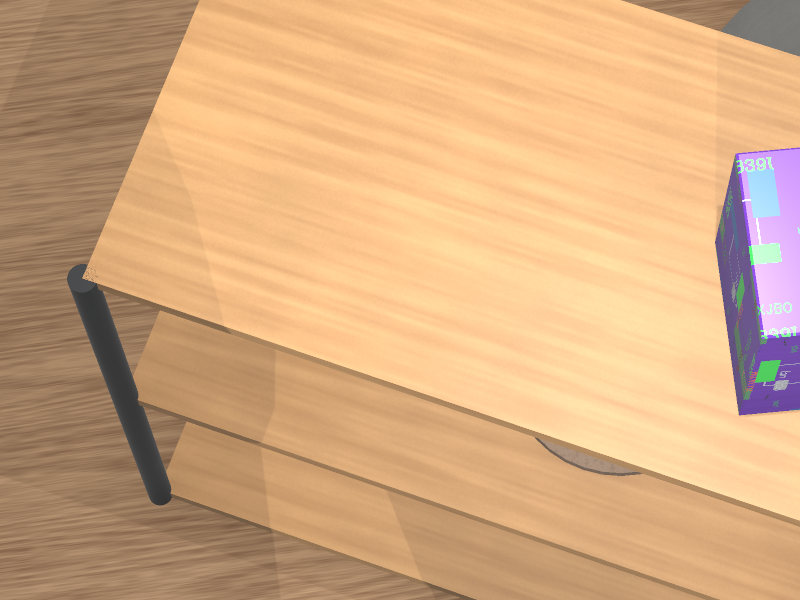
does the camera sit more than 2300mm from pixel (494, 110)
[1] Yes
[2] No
[2] No
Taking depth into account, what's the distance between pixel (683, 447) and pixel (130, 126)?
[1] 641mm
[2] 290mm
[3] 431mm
[3] 431mm
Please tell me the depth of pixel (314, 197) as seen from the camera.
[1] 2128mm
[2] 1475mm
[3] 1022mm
[3] 1022mm
